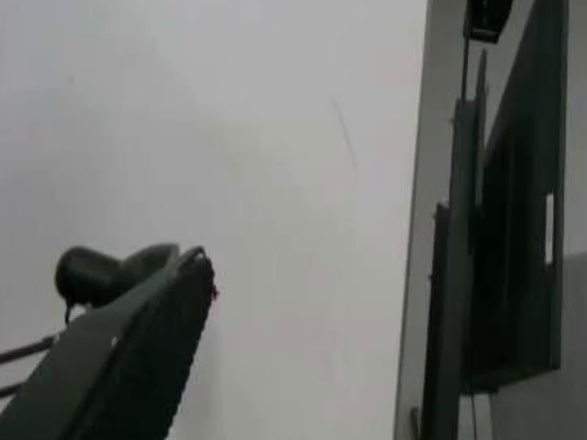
(1) Is the point at (74, 67) or the point at (319, 91) the nearer one? Tell me briefly.
Solution: That's the point at (319, 91).
(2) Is the point at (268, 330) or the point at (107, 80) the nearer one? Tell me briefly.
Solution: That's the point at (268, 330).
(3) Is the point at (247, 392) or the point at (4, 27) the nearer one? Tell me briefly.
Solution: That's the point at (247, 392).
(4) How far does the point at (467, 171) lie from the point of view of this shot? A rough figure will do. Tell me briefly.
Solution: That's 0.86 m.
(5) How far is it from the point at (247, 392) over to the point at (319, 91)? A rough figure will do. Tell me briefly.
Solution: ~0.38 m
(6) Find the real distance, not the image one, between the point at (4, 27) and the point at (467, 171). A rough figure will do. Tell me briefly.
Solution: Looks like 0.91 m.
(7) Could you tell me how far apart the point at (268, 330) and the point at (74, 67) really are? A rough figure will do. Tell me briefly.
Solution: Somewhere around 0.53 m.
